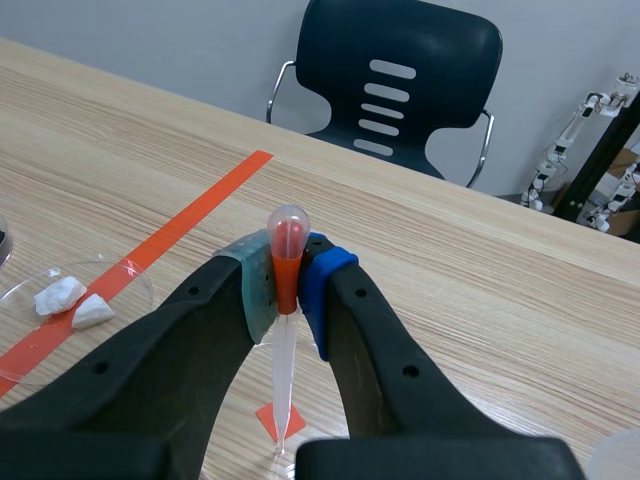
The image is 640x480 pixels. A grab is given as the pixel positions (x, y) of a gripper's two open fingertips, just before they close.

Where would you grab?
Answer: [[7, 336], [107, 274]]

